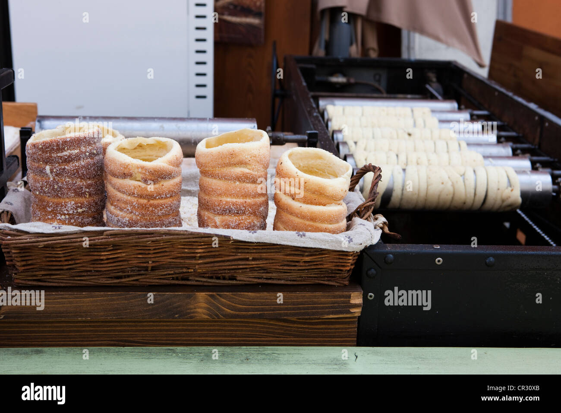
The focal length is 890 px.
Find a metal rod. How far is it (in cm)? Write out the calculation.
Pixel: (158, 127)
Edges: (35, 122), (256, 127)
Size in the image = √((256 - 35)² + (127 - 122)²) = 221 px
Physical size ≈ 35.5 cm
Depth = focal length × physical size / size in the image = 890 × 35.5 / 221 = 143.0 cm
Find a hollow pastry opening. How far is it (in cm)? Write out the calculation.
Pixel: (318, 163)
Edges: (288, 155), (348, 171)
Size in the image = √((348 - 288)² + (171 - 155)²) = 62 px
Physical size ≈ 7.6 cm
Depth = focal length × physical size / size in the image = 890 × 7.6 / 62 = 109.1 cm
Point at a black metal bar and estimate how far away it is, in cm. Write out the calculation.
Pixel: (22, 144)
Edges: (23, 177), (25, 127)
Size in the image = √((25 - 23)² + (177 - 127)²) = 50 px
Physical size ≈ 7.2 cm
Depth = focal length × physical size / size in the image = 890 × 7.2 / 50 = 128.2 cm
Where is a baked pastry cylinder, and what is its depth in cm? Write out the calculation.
Pixel: (234, 180)
Edges: (230, 229), (237, 131)
Size in the image = √((237 - 230)² + (229 - 131)²) = 98 px
Physical size ≈ 11.5 cm
Depth = focal length × physical size / size in the image = 890 × 11.5 / 98 = 104.4 cm
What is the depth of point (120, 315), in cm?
104.6
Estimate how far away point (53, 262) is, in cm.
103.0
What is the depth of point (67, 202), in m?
1.055
